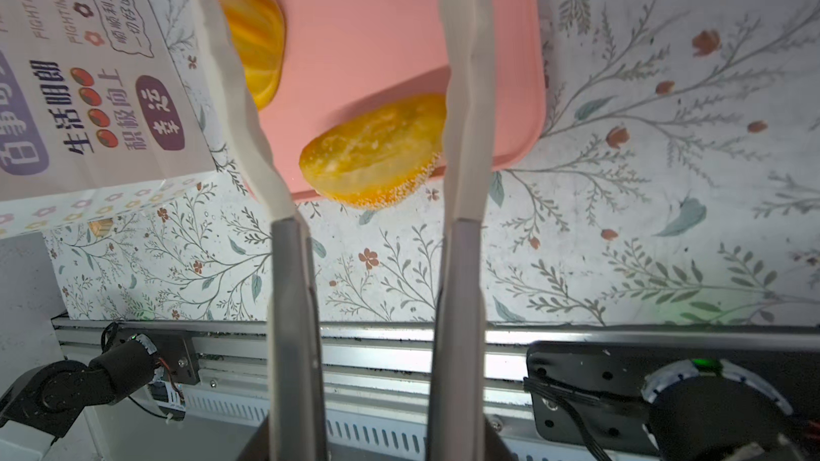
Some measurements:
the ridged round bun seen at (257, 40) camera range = 26.6 centimetres.
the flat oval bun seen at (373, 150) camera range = 21.2 centimetres.
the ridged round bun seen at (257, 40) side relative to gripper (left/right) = Left.
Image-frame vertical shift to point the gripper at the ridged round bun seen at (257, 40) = Up.
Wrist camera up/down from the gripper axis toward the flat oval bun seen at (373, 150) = Up.
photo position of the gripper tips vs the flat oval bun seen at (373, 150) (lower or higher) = Lower.
